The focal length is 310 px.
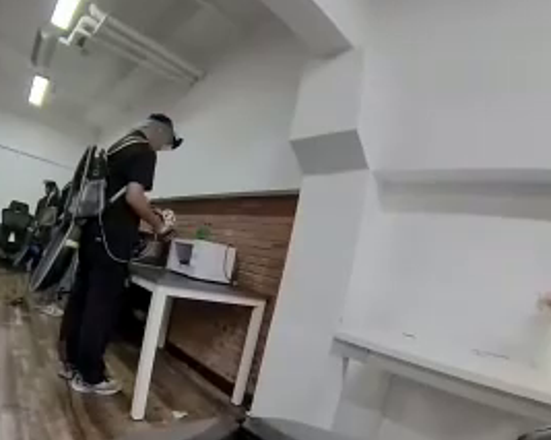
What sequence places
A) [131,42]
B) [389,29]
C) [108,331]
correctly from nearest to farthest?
[108,331] → [389,29] → [131,42]

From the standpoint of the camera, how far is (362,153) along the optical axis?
1515 mm

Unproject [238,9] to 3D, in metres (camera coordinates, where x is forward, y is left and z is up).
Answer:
(2.692, 0.306, 2.005)

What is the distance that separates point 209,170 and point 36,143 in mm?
4452

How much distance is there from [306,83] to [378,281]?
1.180 m

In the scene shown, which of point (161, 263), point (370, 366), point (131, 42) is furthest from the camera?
point (131, 42)

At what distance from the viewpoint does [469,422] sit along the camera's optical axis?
103.5cm

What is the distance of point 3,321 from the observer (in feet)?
6.614

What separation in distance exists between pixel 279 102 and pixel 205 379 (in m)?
2.186

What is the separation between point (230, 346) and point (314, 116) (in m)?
1.628

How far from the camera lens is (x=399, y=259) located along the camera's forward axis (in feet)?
4.879

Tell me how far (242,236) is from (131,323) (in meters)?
1.817

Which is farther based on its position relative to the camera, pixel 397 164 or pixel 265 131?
pixel 265 131

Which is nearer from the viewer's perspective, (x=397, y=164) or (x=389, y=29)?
(x=397, y=164)

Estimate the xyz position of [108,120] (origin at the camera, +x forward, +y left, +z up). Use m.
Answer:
(5.280, 3.079, 1.937)

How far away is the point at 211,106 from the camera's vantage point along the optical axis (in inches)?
117.46

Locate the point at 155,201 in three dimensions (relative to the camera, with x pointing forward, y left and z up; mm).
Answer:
(3341, 1337, 228)

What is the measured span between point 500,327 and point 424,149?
83.5cm

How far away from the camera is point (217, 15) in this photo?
110.17 inches

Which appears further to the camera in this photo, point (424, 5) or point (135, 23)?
point (135, 23)

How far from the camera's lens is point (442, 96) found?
4.585 feet

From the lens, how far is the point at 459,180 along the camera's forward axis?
135.8cm

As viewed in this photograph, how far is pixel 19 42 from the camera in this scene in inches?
135.24
